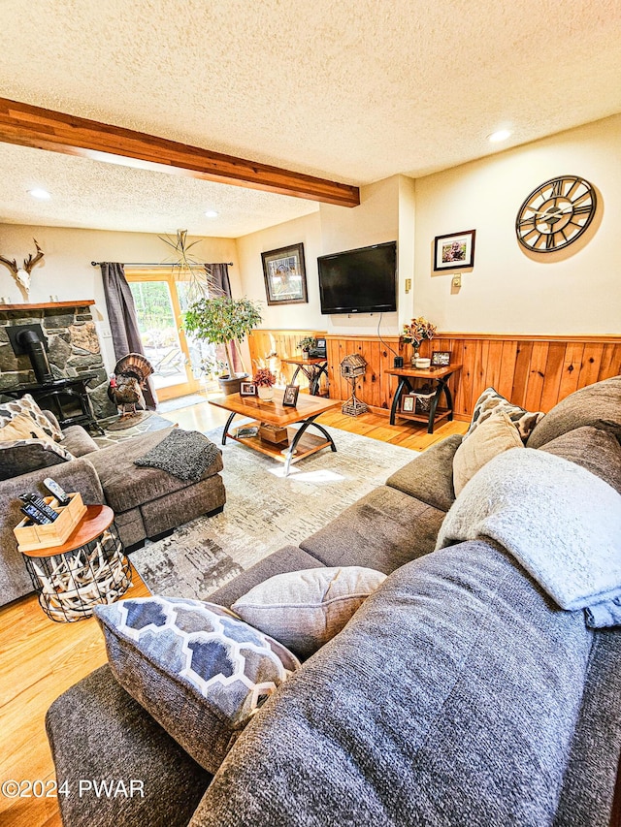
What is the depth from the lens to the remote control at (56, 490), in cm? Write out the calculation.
Edges: (44, 479), (68, 503)
True size across the line of sight ≈ 16.3 cm
Apparent size = √((68 − 44)² + (503 − 479)²) = 34 px
Focal length ≈ 340 px
Depth = focal length × true size ÷ apparent size = 340 × 16.3 ÷ 34 = 163.0 cm
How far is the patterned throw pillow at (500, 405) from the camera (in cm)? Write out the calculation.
Edges: (473, 410), (529, 437)
True size across the line of sight ≈ 30.7 cm
Apparent size = √((529 − 473)² + (437 − 410)²) = 62 px
Depth = focal length × true size ÷ apparent size = 340 × 30.7 ÷ 62 = 168.4 cm
